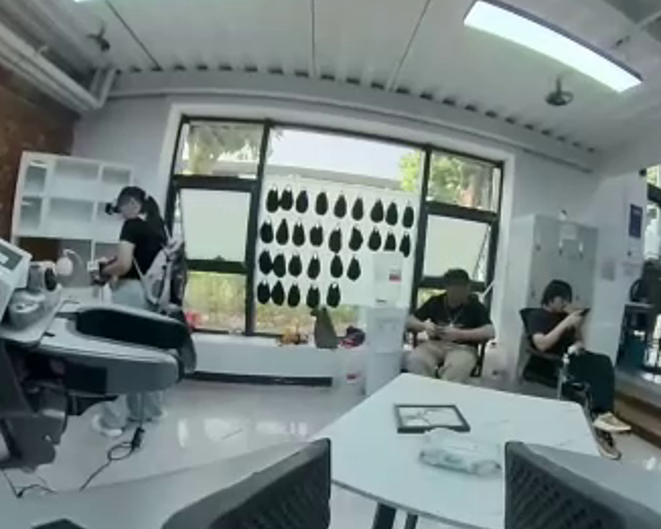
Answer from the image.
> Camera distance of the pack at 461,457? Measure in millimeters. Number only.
542
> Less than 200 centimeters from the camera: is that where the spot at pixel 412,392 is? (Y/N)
Y
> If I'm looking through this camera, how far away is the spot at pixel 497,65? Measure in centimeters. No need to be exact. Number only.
201
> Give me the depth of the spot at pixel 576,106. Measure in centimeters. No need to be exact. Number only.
211
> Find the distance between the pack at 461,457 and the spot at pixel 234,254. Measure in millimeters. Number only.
3037
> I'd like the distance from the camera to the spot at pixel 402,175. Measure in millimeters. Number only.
3246
